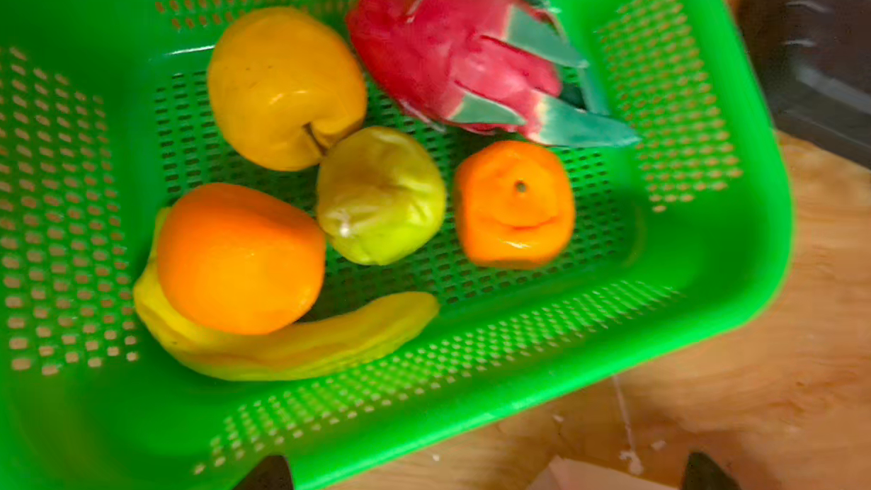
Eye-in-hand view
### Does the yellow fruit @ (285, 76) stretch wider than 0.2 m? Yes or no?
No.

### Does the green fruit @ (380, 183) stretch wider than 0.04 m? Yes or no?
Yes.

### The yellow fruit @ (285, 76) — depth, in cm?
23.0 cm.

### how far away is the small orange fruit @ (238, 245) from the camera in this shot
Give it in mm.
208 mm.

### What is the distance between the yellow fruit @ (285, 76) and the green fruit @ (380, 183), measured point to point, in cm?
6.5 cm.

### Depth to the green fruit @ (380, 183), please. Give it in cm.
24.0 cm.

